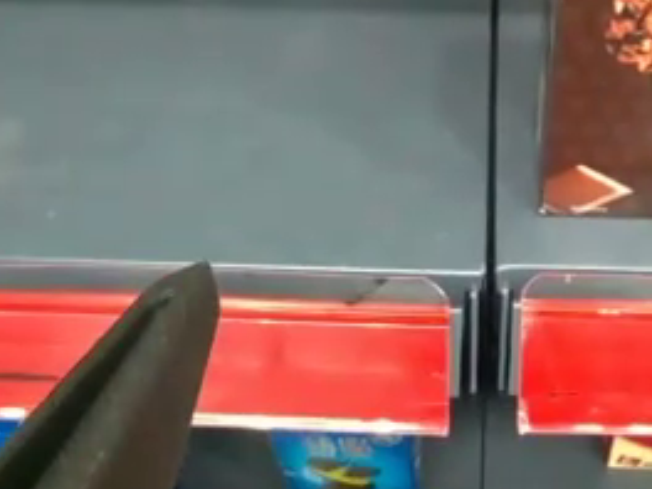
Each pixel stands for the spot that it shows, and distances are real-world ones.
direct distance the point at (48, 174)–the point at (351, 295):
11.2 centimeters.
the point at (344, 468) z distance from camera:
56.6 centimeters.
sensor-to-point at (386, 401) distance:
23.4 centimeters.
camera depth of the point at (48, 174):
27.8 centimeters.
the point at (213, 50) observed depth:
31.9 centimeters.
